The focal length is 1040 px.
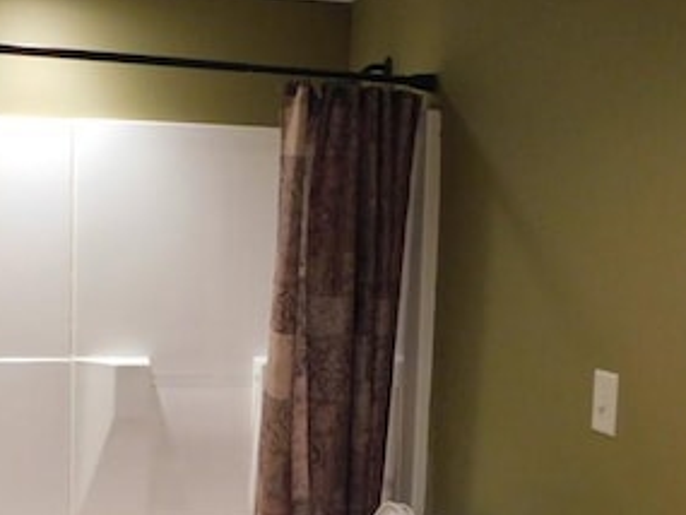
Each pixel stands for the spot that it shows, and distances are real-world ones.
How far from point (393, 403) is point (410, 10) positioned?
1149 millimetres

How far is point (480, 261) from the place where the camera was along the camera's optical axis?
2.67 metres

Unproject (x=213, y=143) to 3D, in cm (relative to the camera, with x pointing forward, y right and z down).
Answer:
(335, -42, -37)

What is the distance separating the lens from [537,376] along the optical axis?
2.39 m

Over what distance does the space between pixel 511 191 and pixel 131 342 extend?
4.57 feet

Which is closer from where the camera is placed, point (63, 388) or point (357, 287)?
point (357, 287)

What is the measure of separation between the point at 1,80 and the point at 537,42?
1.76m

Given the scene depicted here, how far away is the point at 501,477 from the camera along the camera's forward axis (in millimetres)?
2537

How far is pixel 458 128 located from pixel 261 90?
969 millimetres

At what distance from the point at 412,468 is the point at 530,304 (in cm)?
75

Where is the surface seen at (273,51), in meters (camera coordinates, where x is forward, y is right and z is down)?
(3.54, -0.24, -0.69)

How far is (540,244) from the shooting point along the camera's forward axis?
240cm

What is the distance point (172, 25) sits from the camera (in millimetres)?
3427

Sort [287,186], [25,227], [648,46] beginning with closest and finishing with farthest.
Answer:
1. [648,46]
2. [287,186]
3. [25,227]

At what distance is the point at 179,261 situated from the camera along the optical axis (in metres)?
3.34

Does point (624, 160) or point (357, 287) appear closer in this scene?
point (624, 160)

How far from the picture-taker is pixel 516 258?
98.4 inches

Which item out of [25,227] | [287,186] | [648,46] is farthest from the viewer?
[25,227]

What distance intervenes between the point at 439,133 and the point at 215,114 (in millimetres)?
946

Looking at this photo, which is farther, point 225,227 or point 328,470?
point 225,227

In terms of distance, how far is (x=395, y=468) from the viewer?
2984 millimetres

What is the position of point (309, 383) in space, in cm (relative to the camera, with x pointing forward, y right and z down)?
(272, -9, 33)

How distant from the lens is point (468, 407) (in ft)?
8.91
